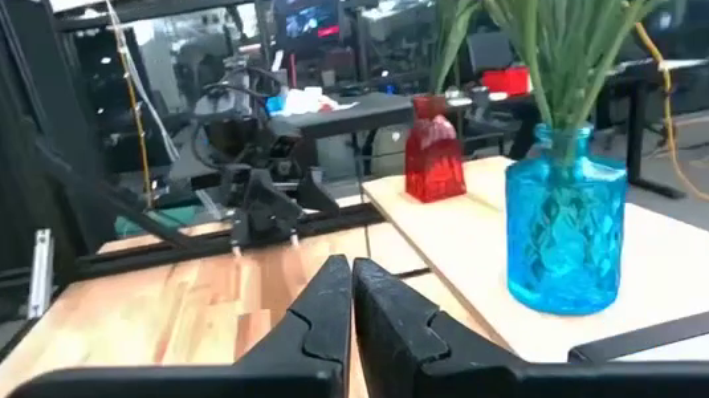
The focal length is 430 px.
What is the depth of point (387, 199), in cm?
48.5
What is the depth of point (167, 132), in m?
3.734
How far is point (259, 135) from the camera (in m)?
0.595
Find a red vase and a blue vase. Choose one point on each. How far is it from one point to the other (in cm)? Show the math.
Red vase: pixel (435, 183), depth ≈ 45.8 cm
Blue vase: pixel (567, 185), depth ≈ 23.8 cm
Offset across the image ≈ 1.5 cm
Depth offset = 45.8 − 23.8 = 22.0 cm
Straight-line distance = √(offset across the image² + depth offset²) = √(1.5² + 22.0²) = 22.1 cm
